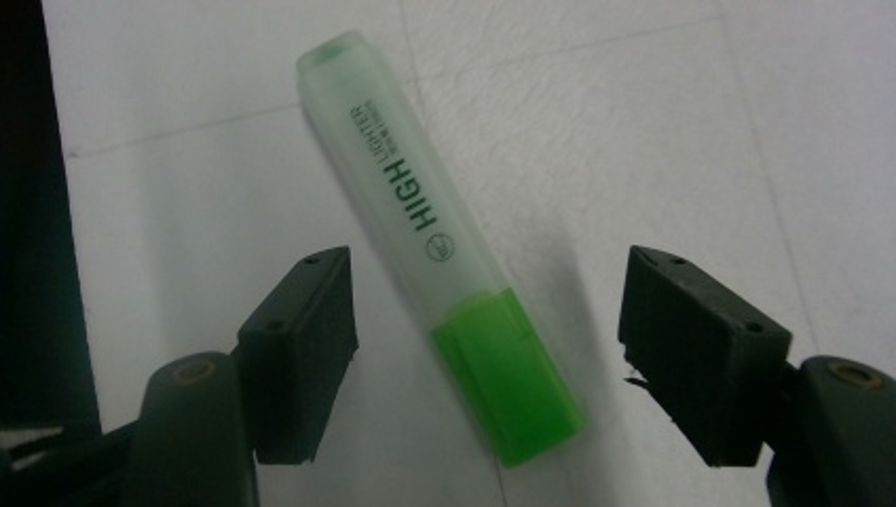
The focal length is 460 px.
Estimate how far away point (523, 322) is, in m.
0.116
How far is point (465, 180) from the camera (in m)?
0.131
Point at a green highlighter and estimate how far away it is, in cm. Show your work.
Pixel: (430, 241)
Edge pixels: (322, 44), (546, 449)
Size in the image = sqrt((546 - 322)**2 + (449 - 44)**2) = 463 px
True size ~ 11.8 cm
Depth = focal length * true size / size in the image = 460 * 11.8 / 463 = 11.7 cm
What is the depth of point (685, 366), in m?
0.077
